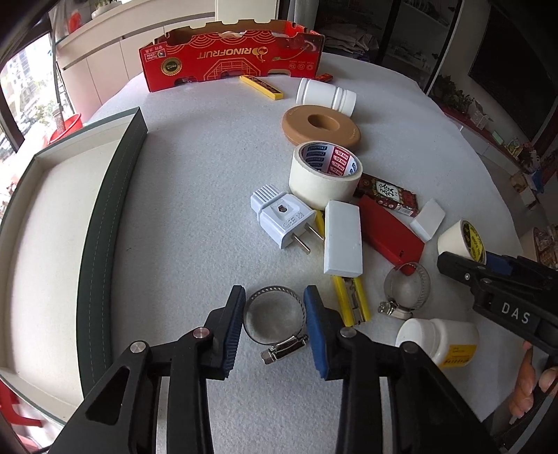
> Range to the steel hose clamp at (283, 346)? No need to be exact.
108 millimetres
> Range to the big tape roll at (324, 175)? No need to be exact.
129 millimetres
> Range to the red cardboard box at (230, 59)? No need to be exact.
239 millimetres
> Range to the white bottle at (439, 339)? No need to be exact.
89 millimetres
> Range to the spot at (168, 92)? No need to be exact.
248 millimetres
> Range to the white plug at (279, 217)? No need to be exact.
134 millimetres
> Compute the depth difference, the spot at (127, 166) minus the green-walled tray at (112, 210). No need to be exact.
24 millimetres
